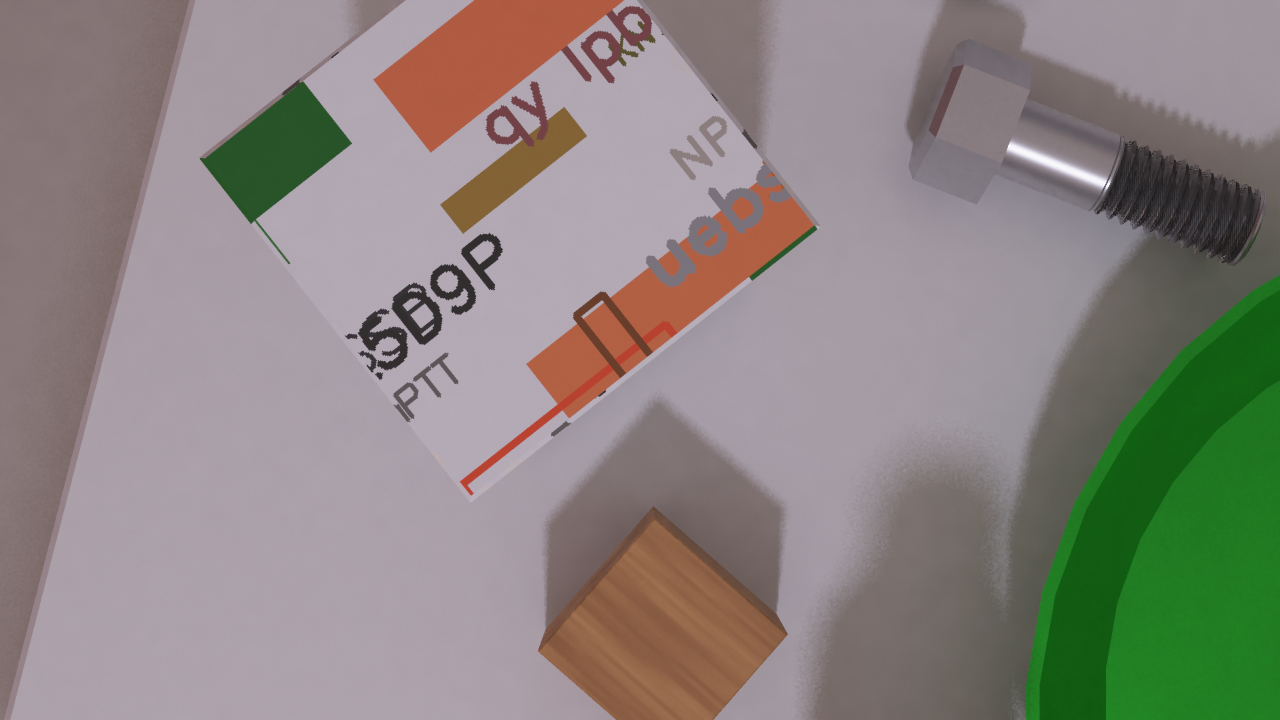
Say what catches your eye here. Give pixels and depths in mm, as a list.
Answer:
- box (508, 210): 323 mm

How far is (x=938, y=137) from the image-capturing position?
485 millimetres

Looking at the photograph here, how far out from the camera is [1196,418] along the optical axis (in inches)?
19.57

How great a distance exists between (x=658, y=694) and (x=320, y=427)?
0.358 ft

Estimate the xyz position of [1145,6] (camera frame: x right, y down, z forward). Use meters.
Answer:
(0.124, -0.087, 0.517)

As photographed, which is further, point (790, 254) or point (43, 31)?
point (43, 31)

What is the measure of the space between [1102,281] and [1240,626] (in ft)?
0.30

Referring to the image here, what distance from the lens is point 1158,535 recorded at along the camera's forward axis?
512mm

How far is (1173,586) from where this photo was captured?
1.680 feet

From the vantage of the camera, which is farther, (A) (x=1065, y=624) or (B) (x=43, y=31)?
(B) (x=43, y=31)

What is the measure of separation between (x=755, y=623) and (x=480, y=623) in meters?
0.08

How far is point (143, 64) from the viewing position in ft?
4.58

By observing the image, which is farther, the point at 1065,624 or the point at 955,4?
the point at 955,4

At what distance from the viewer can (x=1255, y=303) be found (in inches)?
18.56

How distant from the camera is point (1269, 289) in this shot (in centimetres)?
47.1

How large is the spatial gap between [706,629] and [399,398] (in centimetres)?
17.1

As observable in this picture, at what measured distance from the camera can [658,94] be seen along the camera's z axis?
32.3 cm

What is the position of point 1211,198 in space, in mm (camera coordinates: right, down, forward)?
(134, -38, 493)
